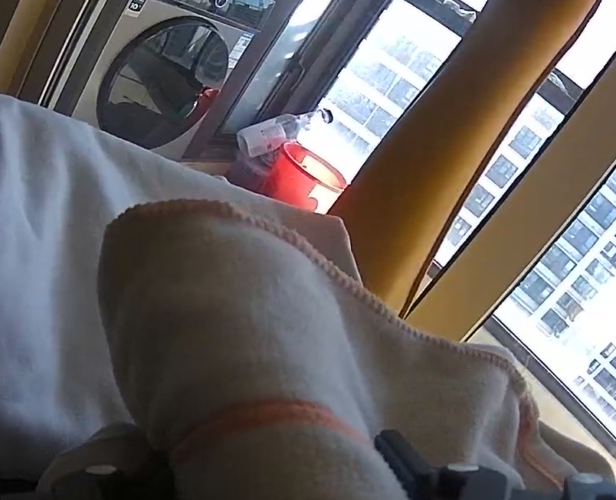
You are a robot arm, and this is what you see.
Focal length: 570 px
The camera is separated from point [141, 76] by 1522 mm.
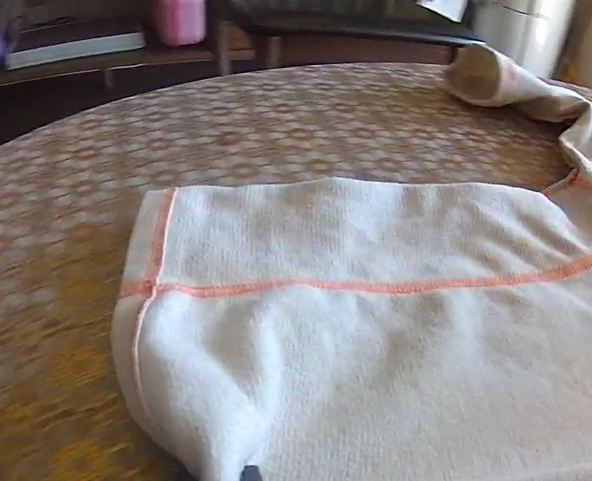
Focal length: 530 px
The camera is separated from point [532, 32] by 1543 mm.
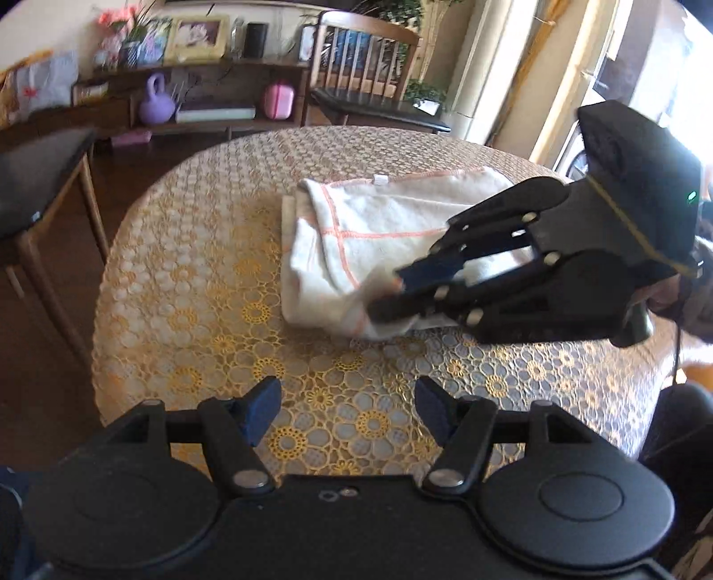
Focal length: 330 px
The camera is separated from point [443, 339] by 231 mm.
